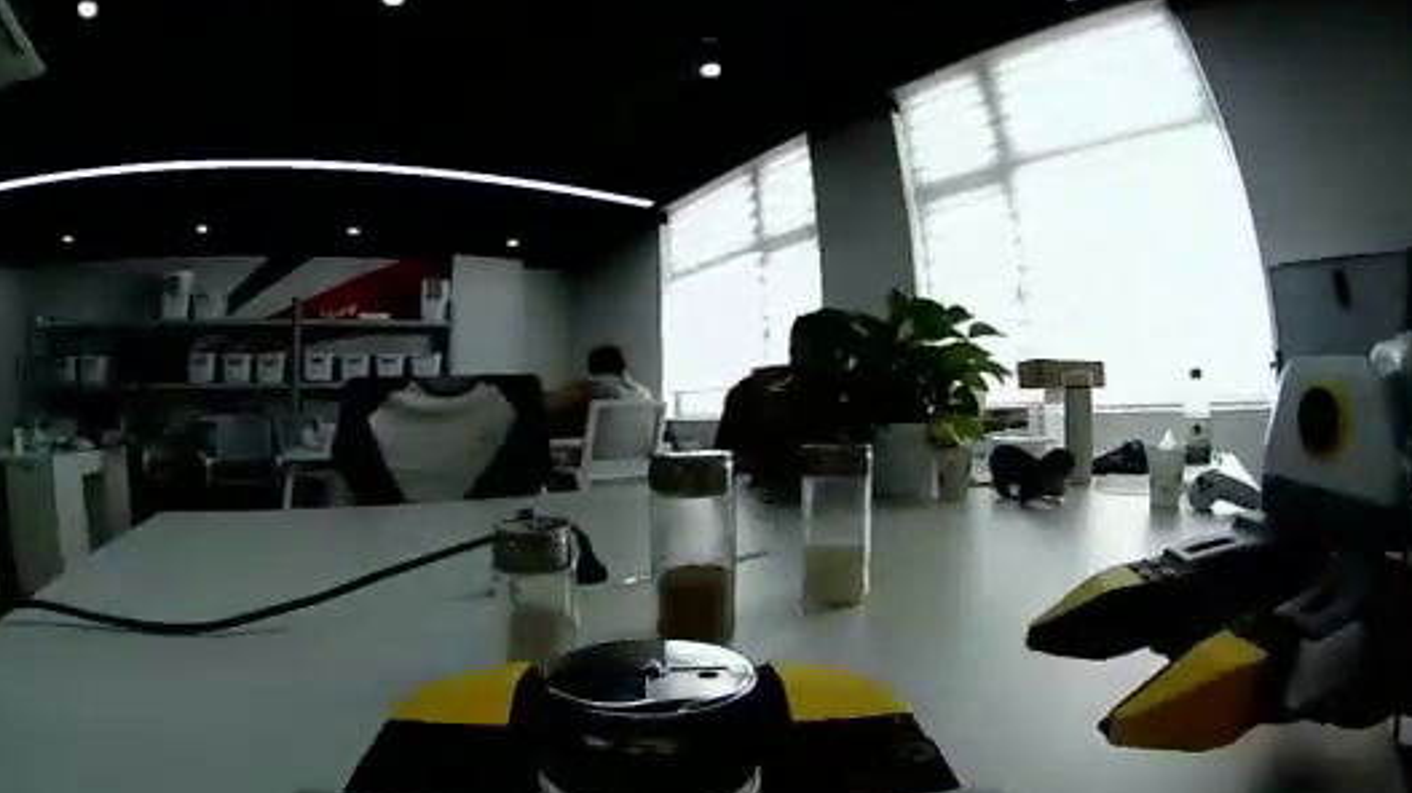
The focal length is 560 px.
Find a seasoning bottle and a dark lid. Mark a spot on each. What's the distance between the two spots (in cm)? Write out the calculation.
Seasoning bottle: pixel (692, 483), depth ≈ 33.5 cm
Dark lid: pixel (649, 724), depth ≈ 8.8 cm
Gap across the image ≈ 2.9 cm
Depth gap = 33.5 - 8.8 = 24.7 cm
Straight-line distance = sqrt(gap across the image^2 + depth gap^2) = sqrt(2.9^2 + 24.7^2) = 24.9 cm
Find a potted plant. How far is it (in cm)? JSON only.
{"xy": [923, 376], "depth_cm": 87.0}
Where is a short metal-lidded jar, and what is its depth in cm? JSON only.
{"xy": [531, 545], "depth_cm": 28.0}
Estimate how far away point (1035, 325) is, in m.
2.010
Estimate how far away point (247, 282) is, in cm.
409.6
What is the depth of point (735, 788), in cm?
9.2
